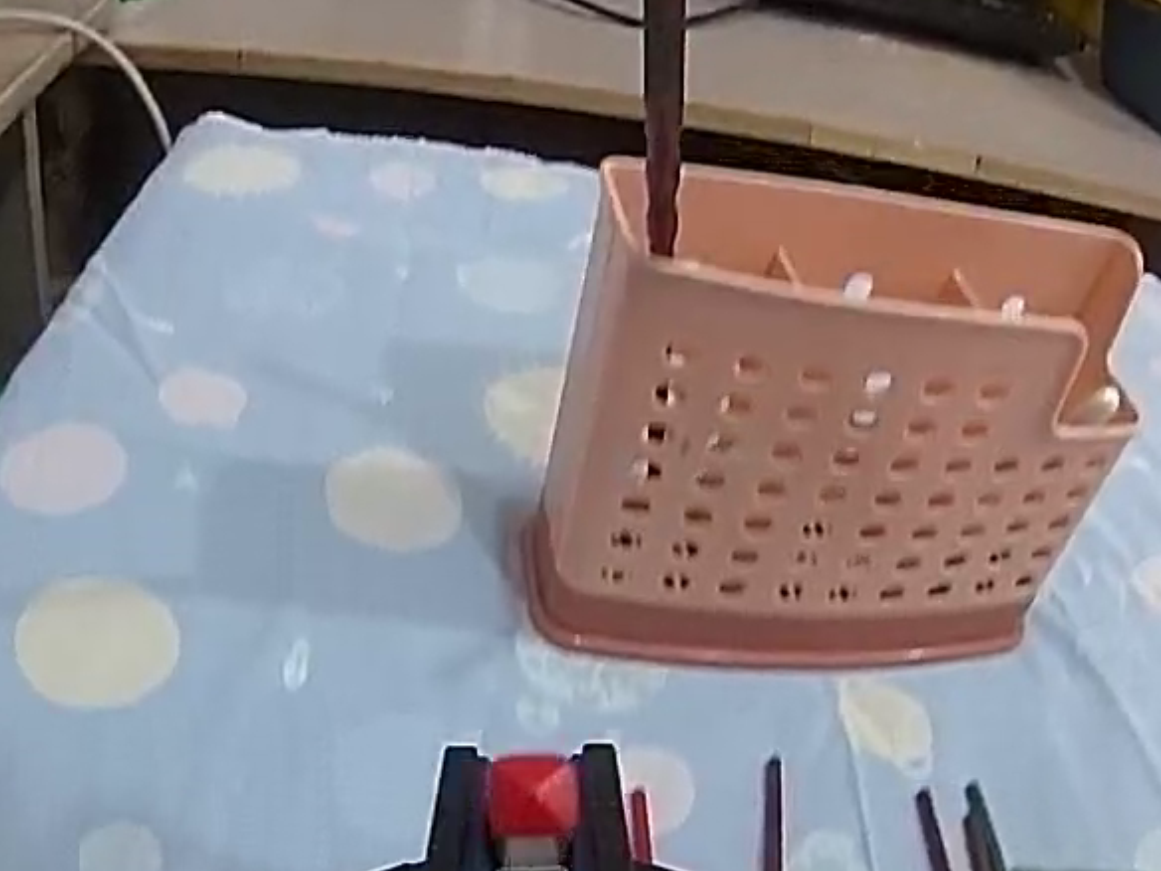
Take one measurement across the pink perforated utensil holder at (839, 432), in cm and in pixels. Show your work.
Actual size ≈ 15.8 cm
Edge pixels: (802, 666), (879, 193)
Size in the image = √((879 - 802)² + (666 - 193)²) = 479 px
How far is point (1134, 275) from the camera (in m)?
0.374
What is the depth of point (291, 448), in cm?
44.7
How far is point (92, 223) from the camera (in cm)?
87.3
